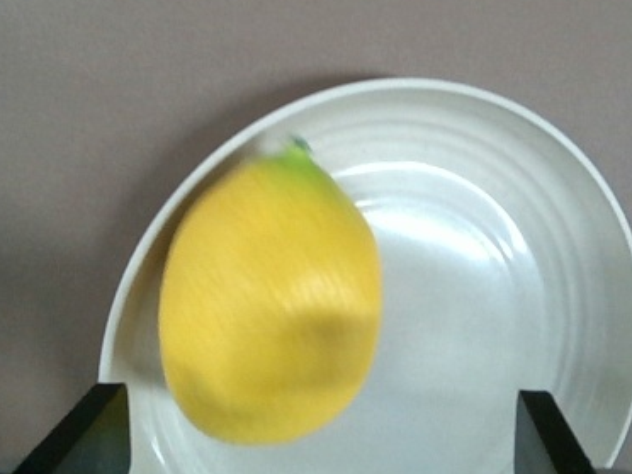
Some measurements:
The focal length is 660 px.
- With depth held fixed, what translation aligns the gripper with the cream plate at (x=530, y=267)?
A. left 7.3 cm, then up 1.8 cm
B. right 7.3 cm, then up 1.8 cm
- B
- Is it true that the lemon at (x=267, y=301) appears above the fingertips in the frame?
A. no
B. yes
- B
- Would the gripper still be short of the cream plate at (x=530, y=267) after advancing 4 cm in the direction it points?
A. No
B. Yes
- B
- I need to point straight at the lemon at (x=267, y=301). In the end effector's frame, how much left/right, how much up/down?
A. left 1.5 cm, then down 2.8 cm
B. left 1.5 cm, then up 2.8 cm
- B
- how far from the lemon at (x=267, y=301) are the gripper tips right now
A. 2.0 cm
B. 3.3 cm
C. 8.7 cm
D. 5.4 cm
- B
